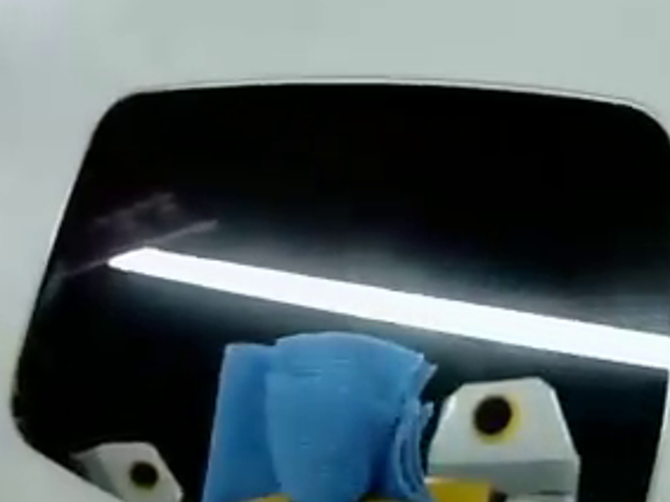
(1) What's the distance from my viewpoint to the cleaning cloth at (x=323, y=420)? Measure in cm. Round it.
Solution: I'd say 10 cm.
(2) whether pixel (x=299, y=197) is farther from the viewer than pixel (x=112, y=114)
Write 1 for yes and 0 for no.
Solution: 0
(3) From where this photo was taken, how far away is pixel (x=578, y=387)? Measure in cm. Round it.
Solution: It's 12 cm away.
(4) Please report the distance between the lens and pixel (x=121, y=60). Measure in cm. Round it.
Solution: Its depth is about 23 cm.
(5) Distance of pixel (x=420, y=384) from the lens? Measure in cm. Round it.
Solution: I'd estimate 12 cm.
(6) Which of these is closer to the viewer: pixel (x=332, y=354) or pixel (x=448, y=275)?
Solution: Closer: pixel (x=332, y=354)
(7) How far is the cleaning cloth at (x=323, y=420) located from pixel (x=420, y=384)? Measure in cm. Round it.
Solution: They're about 3 cm apart.
